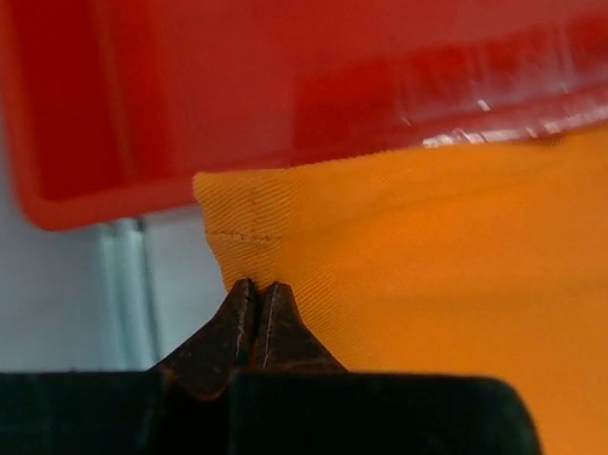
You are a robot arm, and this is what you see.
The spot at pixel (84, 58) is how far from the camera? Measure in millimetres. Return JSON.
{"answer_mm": 257}
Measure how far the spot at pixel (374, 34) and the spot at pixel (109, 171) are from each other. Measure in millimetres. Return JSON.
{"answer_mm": 162}
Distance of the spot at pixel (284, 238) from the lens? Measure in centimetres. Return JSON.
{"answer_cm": 14.1}
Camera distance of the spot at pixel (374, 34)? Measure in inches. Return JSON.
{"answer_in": 10.1}
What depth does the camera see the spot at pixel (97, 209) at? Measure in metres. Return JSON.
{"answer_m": 0.208}
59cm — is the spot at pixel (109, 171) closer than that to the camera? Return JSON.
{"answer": true}
